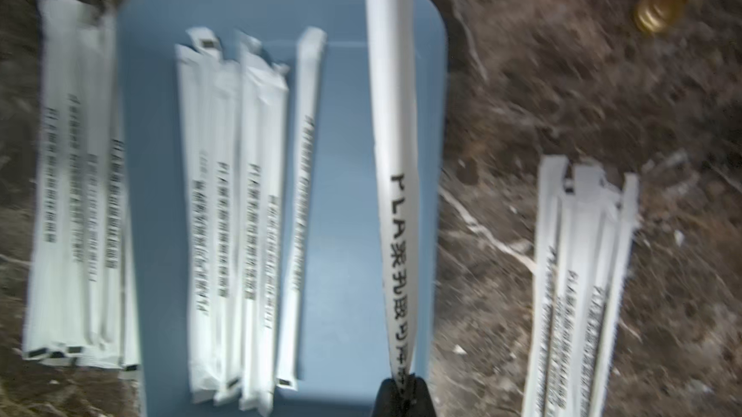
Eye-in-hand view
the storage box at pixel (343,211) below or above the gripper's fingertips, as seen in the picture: above
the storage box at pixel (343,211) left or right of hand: left
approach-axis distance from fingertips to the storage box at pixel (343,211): 122 millimetres
